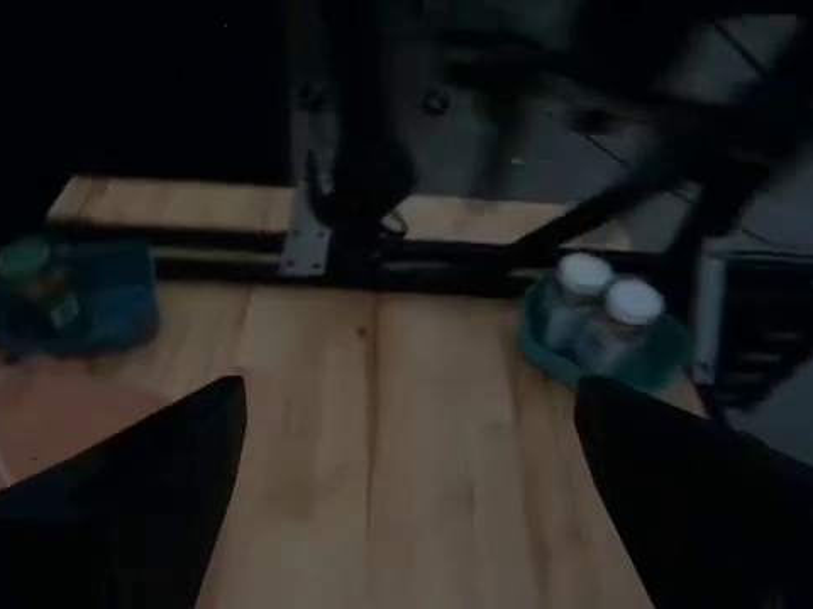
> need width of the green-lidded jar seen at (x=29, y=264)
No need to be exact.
4cm
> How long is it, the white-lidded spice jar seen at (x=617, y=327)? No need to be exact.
10cm
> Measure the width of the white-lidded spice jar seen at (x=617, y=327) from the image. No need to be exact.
4cm
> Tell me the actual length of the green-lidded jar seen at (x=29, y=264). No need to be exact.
9cm
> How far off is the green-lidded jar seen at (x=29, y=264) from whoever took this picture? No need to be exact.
50cm
